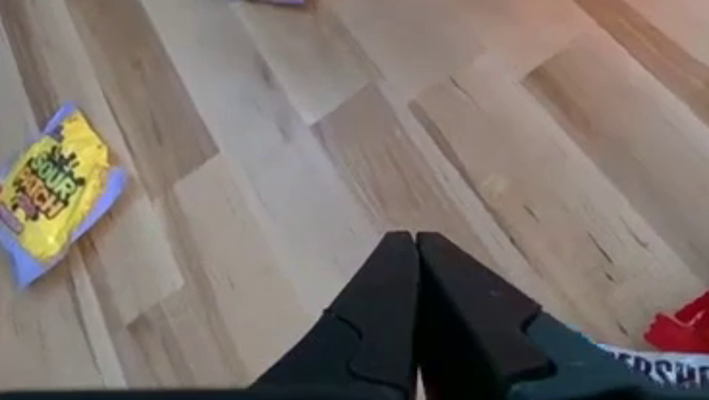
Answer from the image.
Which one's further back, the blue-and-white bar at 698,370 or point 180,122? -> Farther: point 180,122
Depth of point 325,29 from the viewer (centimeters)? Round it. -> It's roughly 32 cm from the lens.
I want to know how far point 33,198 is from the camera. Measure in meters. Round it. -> Roughly 0.33 m from the viewpoint.
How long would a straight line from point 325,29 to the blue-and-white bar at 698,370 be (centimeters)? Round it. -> ~22 cm
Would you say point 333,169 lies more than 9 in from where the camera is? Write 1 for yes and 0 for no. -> 1
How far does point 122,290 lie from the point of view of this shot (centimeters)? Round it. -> Looks like 31 cm.
